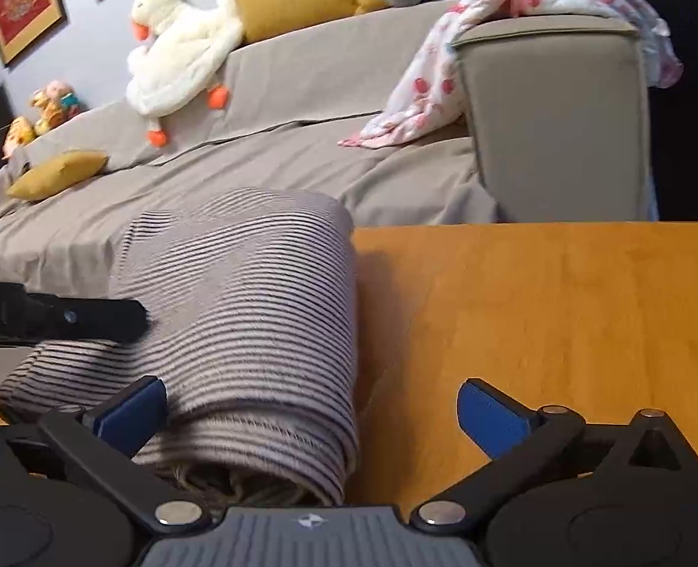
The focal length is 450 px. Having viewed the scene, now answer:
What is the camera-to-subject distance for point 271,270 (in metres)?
0.186

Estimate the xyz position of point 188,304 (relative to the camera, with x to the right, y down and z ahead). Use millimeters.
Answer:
(-68, 9, 182)

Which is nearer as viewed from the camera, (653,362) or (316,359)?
(316,359)

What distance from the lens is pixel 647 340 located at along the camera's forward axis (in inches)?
7.18

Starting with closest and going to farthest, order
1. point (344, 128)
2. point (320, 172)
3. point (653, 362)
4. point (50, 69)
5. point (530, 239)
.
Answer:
point (653, 362) < point (530, 239) < point (320, 172) < point (344, 128) < point (50, 69)

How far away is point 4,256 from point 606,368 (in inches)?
59.45

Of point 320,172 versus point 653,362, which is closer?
point 653,362

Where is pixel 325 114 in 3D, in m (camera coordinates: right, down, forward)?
(-0.059, -0.470, 1.184)

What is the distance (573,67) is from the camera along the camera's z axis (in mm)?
437

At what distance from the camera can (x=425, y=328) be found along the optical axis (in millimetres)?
237

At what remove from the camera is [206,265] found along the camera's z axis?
204mm

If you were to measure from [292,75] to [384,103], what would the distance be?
0.288 meters

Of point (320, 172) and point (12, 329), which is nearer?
point (12, 329)

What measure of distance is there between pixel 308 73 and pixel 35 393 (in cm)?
120.4

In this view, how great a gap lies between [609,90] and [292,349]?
506mm

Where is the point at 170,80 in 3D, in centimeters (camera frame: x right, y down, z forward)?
(-56.5, -65.7, 125.4)

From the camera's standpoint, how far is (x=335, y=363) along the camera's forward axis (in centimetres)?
15.4

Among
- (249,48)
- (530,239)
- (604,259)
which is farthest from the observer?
(249,48)

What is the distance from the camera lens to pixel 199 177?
950 millimetres

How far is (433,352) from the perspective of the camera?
0.218 metres

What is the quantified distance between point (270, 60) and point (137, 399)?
50.58 inches

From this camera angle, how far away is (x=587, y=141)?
0.480m

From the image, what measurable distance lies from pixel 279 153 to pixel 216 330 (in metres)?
0.837
